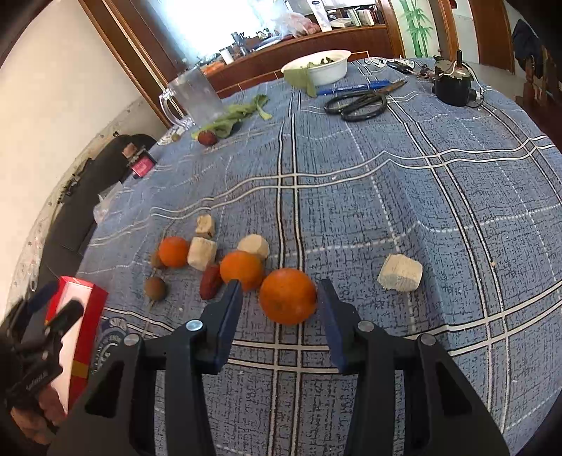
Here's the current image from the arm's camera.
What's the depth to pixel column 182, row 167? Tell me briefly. The range from the camera to pixel column 182, row 167 is 0.355 metres.
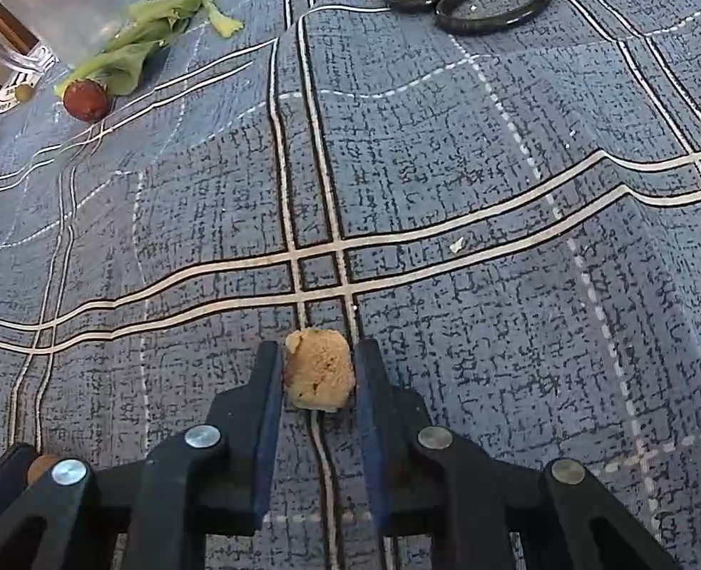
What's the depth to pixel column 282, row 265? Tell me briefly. The range from the camera to pixel column 282, row 265 is 0.144 metres.
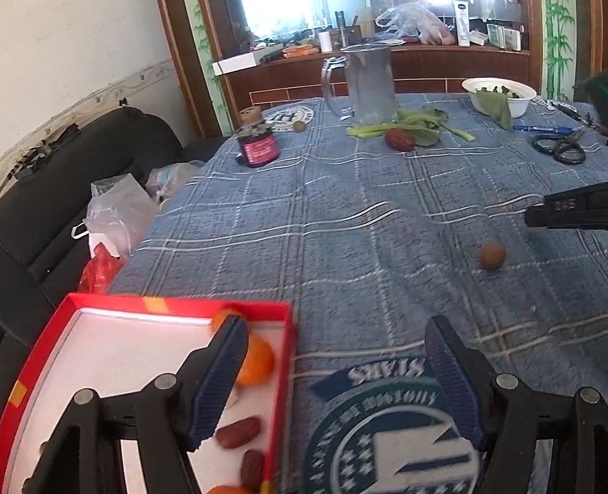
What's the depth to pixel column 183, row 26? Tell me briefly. The range from the camera to pixel column 183, row 26 is 1.126 metres.
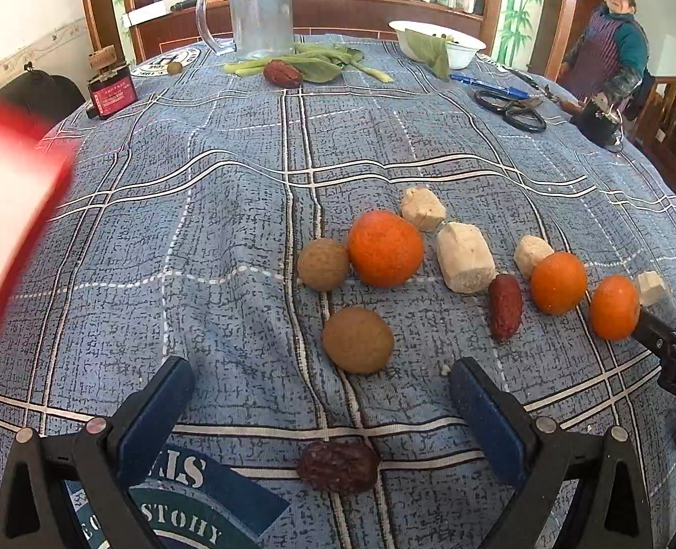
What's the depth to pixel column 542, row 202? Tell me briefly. The range from the camera to pixel column 542, row 202 is 0.185 metres.
